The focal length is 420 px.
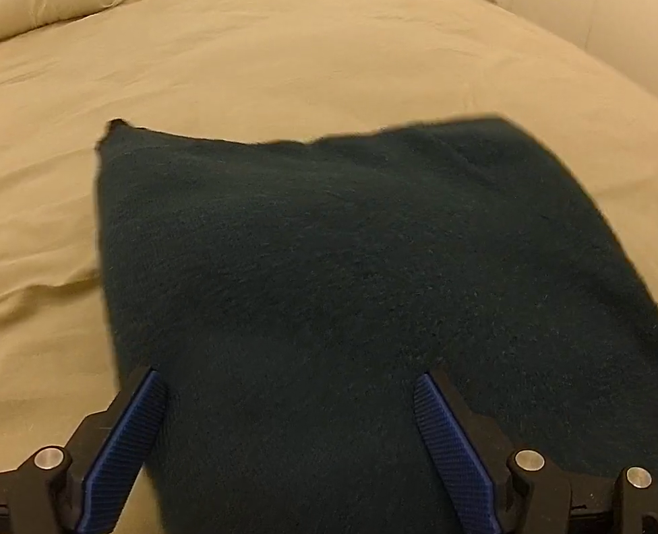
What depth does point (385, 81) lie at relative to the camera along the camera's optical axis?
0.397 m

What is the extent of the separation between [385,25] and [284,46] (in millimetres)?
195

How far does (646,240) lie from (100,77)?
61.0cm

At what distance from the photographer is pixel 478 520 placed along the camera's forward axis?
6.9 cm

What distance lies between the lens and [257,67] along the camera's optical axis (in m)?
0.427

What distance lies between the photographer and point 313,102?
0.355m

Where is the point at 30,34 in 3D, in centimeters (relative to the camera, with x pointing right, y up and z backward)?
(-74.2, 60.1, -72.5)

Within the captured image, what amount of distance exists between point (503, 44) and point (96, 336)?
0.661 m

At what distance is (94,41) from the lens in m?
0.585

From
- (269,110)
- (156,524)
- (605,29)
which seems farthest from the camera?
(605,29)

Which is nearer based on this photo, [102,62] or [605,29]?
[102,62]

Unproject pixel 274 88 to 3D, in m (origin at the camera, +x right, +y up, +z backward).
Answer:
(-0.051, 0.176, -0.381)

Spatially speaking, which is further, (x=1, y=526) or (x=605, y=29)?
(x=605, y=29)

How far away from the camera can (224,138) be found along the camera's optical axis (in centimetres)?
31.0

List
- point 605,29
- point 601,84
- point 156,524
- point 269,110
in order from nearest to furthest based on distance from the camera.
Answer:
point 156,524 < point 269,110 < point 601,84 < point 605,29

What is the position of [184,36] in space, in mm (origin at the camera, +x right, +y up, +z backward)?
(-218, 362, -550)

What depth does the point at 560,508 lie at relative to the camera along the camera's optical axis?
0.190 feet

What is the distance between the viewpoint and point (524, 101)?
0.384 meters

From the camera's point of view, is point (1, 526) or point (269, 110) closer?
point (1, 526)

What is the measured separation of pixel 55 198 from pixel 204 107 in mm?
161

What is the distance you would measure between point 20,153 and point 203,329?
13.12 inches

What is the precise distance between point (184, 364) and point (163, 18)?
0.796 metres

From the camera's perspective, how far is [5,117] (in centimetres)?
37.7
